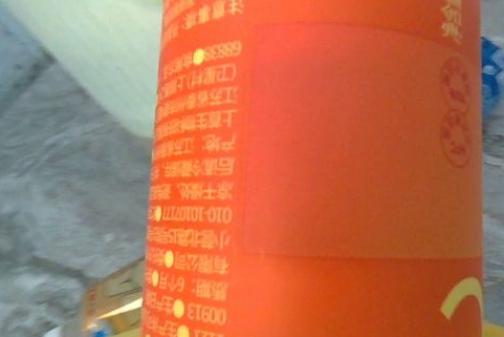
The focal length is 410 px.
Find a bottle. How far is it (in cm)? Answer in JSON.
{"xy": [313, 289], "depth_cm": 4.7}
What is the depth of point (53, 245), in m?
0.397
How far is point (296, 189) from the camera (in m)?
0.048
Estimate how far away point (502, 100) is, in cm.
30.8
